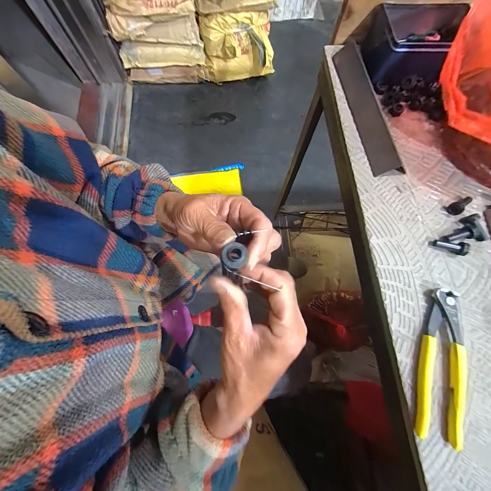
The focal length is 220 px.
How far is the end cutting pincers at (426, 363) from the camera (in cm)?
25.6
